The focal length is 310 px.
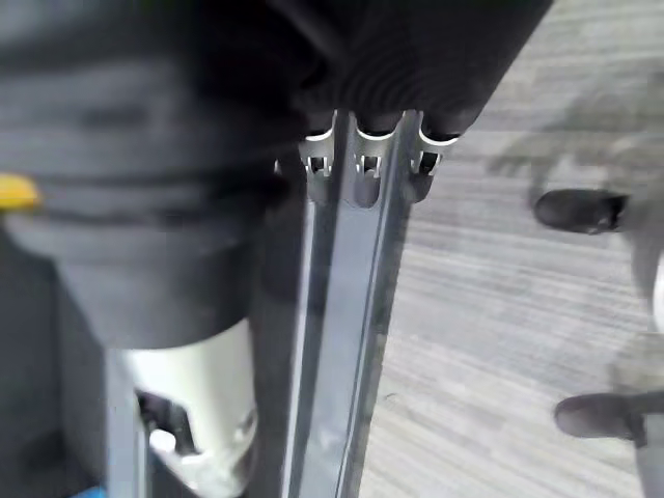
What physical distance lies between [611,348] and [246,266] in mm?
621

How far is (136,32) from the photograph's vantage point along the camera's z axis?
0.207ft

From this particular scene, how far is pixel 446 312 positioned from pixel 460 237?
153 mm

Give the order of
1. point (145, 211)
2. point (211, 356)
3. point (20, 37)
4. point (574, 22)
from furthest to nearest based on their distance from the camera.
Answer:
point (574, 22)
point (211, 356)
point (145, 211)
point (20, 37)

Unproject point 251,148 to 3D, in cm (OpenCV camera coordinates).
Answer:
(-1.8, -2.8, 7.7)

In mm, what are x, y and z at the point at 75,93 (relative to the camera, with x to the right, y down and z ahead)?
(-56, -38, 70)

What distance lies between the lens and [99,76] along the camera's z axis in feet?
0.22

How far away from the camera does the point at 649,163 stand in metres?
0.46

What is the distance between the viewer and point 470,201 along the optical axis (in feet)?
1.97

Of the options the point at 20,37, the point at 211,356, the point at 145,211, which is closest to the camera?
the point at 20,37

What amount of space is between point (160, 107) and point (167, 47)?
13 mm

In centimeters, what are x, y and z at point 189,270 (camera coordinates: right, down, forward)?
(-4.7, 0.3, 11.0)

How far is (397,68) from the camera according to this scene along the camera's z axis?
0.231 ft

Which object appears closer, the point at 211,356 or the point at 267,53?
the point at 267,53

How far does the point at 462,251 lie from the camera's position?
0.61m

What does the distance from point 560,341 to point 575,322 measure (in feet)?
0.13

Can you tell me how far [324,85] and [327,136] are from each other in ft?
0.17

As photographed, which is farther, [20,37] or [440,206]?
[440,206]

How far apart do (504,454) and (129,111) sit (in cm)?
74.6

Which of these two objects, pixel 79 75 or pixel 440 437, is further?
pixel 440 437

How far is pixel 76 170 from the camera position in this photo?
0.08 m

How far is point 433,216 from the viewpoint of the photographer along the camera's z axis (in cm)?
63.7

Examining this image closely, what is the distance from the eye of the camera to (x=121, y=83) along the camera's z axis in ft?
0.23
